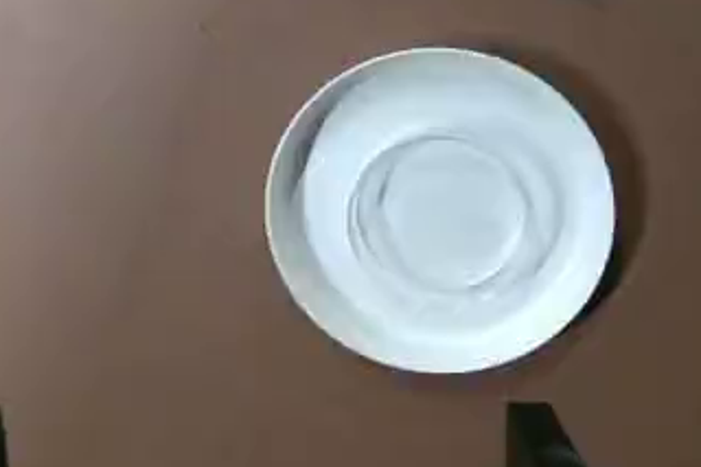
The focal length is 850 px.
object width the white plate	183 mm.
